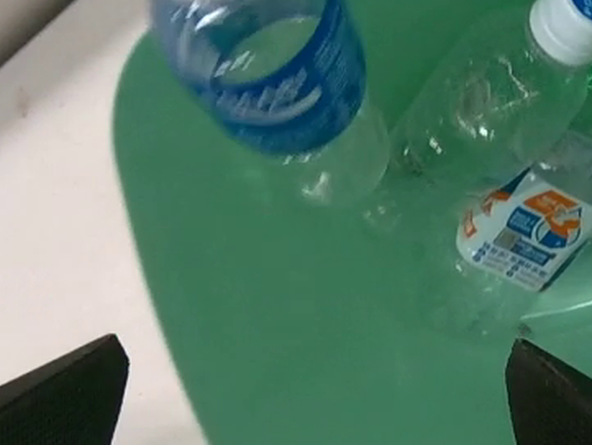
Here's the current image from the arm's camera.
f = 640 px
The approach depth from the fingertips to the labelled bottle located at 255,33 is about 0.09 m.
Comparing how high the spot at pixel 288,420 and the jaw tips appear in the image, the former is lower.
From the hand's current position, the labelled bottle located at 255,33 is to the left.
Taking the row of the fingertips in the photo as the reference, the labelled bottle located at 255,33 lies above it.
